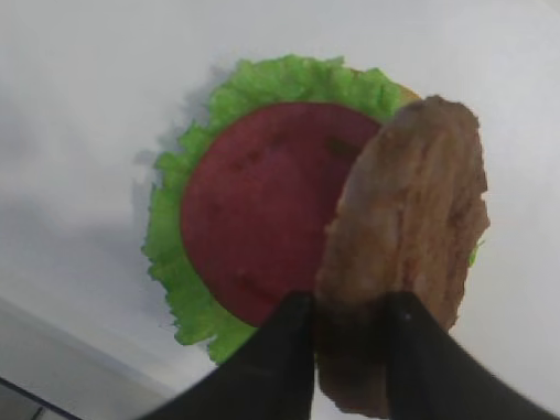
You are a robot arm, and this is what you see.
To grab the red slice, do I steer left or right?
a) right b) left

b

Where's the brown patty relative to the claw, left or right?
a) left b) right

b

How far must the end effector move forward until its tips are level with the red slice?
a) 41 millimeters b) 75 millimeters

b

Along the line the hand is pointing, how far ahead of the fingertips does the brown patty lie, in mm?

8 millimeters.

